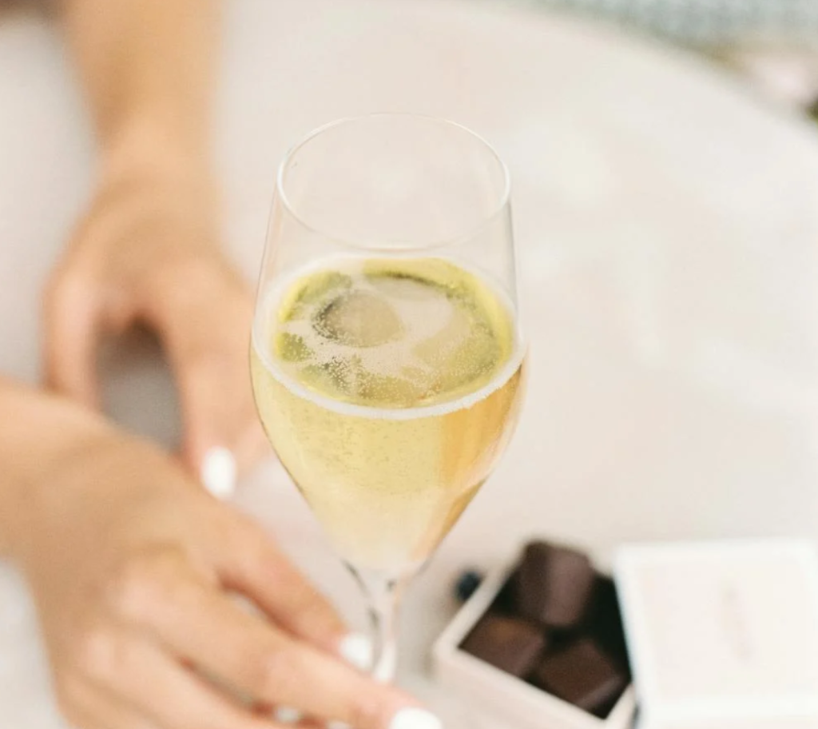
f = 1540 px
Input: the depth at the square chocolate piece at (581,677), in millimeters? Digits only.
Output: 439
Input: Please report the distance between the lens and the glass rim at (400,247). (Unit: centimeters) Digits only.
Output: 36.2
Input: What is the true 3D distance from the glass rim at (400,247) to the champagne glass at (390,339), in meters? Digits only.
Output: 0.029
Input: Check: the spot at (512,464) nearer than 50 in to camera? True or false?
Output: true
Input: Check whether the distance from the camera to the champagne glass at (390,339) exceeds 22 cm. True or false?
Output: true
